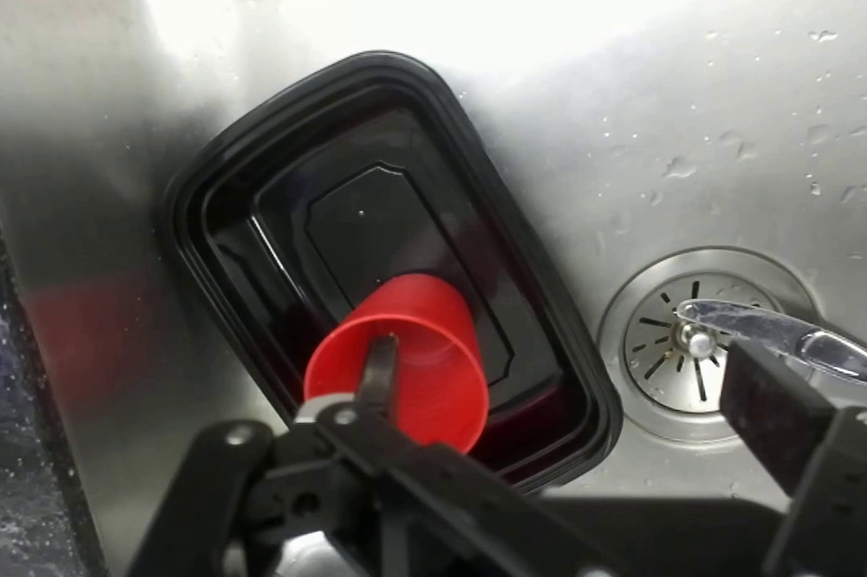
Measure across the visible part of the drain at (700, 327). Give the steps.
Actual size ≈ 11.0 cm
Endpoints: (635, 423), (751, 254)
Size in the image = sqrt((751 - 635)^2 + (423 - 254)^2) = 205 px
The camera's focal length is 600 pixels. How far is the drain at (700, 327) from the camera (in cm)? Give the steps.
Depth = focal length * actual size / size in the image = 600 * 11.0 / 205 = 32.2 cm
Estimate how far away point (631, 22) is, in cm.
26.5
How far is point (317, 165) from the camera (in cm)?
29.2
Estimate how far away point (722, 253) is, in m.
0.297
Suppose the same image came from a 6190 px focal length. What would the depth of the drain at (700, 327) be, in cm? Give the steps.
Depth = focal length * actual size / size in the image = 6190 * 11.0 / 205 = 332.1 cm
